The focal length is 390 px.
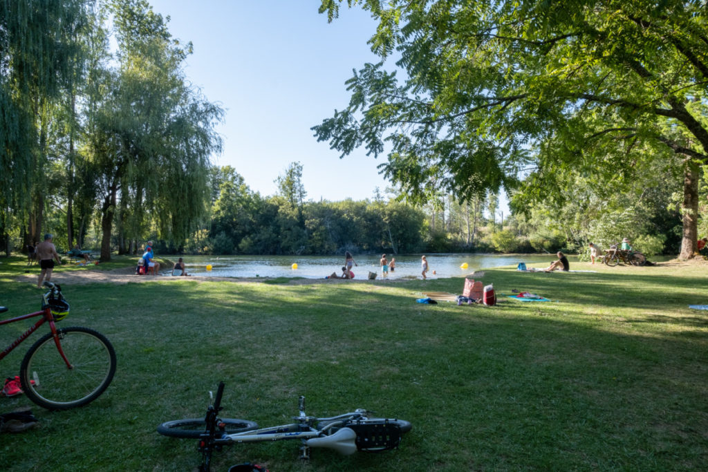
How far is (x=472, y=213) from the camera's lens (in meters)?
78.7

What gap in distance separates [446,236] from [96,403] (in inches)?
2662

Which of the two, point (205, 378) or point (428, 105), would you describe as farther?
point (428, 105)

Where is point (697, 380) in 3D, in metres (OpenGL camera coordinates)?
(3.98, -1.68, -4.58)

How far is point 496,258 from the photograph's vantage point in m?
47.2

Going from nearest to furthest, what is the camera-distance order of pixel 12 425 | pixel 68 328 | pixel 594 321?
pixel 12 425 < pixel 68 328 < pixel 594 321

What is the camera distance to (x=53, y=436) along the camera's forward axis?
326cm

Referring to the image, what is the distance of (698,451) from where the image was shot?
3082mm

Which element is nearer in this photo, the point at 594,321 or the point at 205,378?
the point at 205,378

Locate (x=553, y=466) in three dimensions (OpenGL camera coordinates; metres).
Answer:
(1.45, -1.68, -2.87)

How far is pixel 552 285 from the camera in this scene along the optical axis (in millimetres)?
14898

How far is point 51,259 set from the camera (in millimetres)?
13242

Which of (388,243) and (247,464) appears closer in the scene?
(247,464)

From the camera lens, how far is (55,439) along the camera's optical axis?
321 centimetres

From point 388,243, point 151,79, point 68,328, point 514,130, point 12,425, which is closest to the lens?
point 12,425

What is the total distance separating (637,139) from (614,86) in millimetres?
1248

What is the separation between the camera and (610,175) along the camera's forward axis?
339 inches

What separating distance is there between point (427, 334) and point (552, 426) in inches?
133

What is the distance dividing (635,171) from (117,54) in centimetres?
2503

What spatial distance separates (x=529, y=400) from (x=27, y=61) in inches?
624

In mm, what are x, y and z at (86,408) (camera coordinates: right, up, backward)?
(-2592, -1666, -3816)

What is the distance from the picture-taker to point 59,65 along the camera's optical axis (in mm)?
12898

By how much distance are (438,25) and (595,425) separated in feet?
17.1
